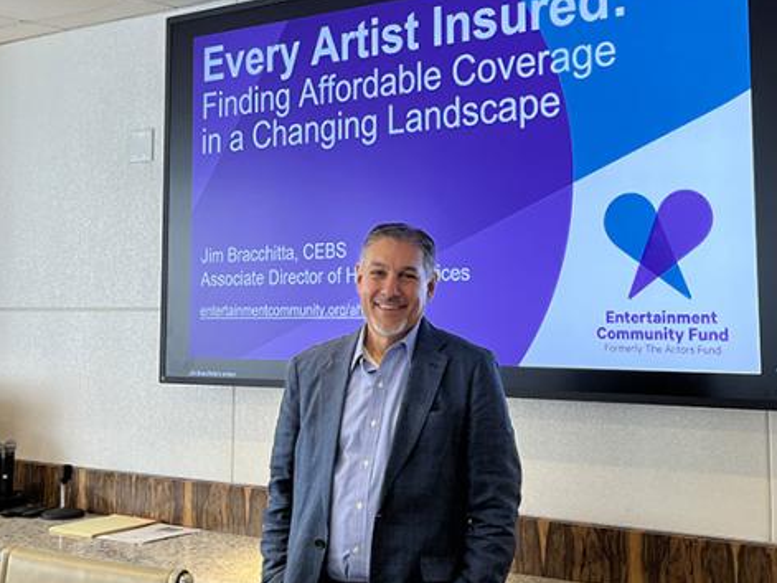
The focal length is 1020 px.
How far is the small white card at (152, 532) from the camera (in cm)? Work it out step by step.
Opposite edges: (96, 537), (196, 530)
True size ~ 33.6 cm
Apparent size = sqrt((196 - 96)**2 + (537 - 530)**2) = 100 px
Depth = focal length * true size / apparent size = 1020 * 33.6 / 100 = 342.7 cm
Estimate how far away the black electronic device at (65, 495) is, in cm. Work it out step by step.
Opposite edges: (64, 464), (64, 520)
True size ~ 20.7 cm
Apparent size = 520 - 464 = 56 px
Depth = focal length * true size / apparent size = 1020 * 20.7 / 56 = 377.0 cm
